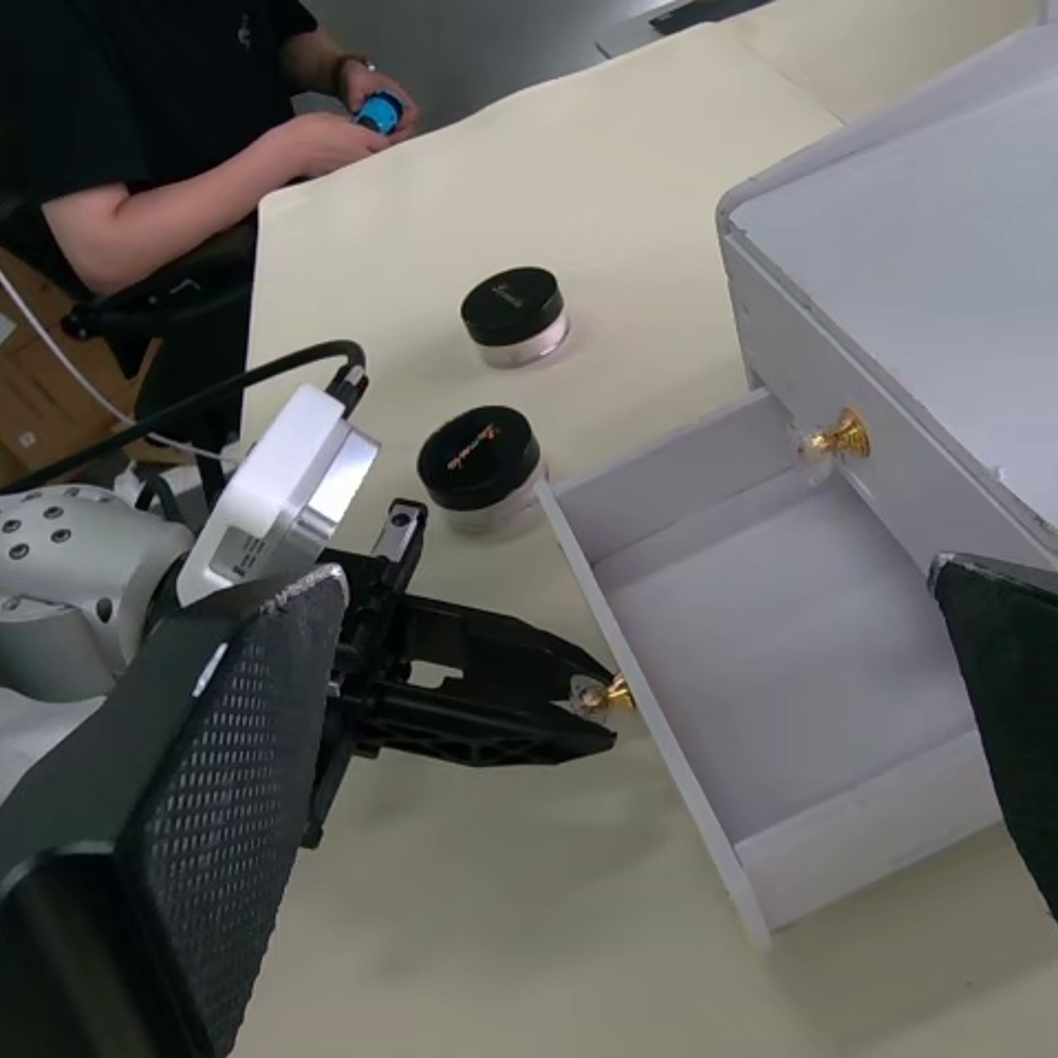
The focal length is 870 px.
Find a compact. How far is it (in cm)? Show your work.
Pixel: (516, 309)
Edges: (470, 333), (562, 302)
Span in pixels = sqrt((562 - 470)^2 + (333 - 302)^2) = 97 px
Real span ≈ 4.8 cm
Depth = focal length * real span / span in pixels = 870 * 4.8 / 97 = 43.1 cm
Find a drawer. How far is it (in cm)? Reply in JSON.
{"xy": [774, 633], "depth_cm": 28.8}
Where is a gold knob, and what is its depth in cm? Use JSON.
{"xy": [849, 439], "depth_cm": 22.6}
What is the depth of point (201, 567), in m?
0.223
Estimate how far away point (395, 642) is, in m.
0.264
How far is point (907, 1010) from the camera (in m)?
0.212
